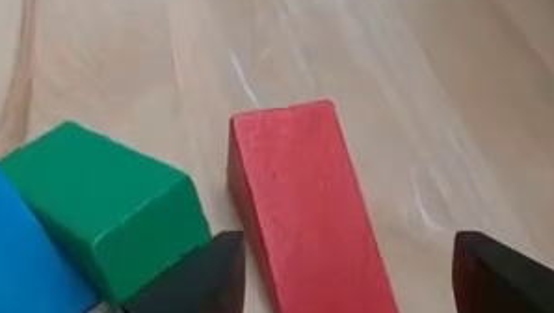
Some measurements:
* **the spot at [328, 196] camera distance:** 15.6cm.
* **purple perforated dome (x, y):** No purple perforated dome visible.
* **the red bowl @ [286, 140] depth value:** Not in this picture.
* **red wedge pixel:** [313, 230]
